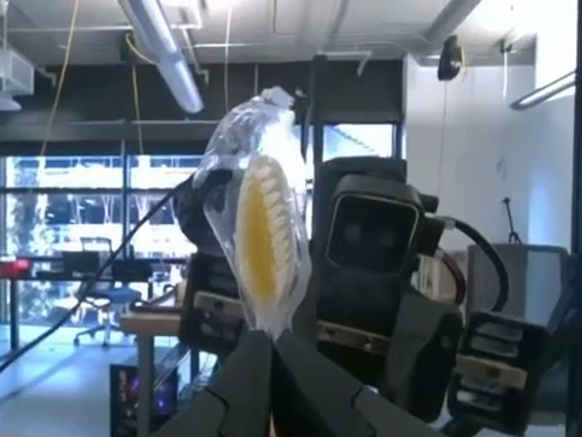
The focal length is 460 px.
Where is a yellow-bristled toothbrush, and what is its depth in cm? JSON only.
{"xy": [266, 241], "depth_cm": 10.9}
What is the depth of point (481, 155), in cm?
417.7
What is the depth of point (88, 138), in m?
4.588
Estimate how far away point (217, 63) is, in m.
4.588
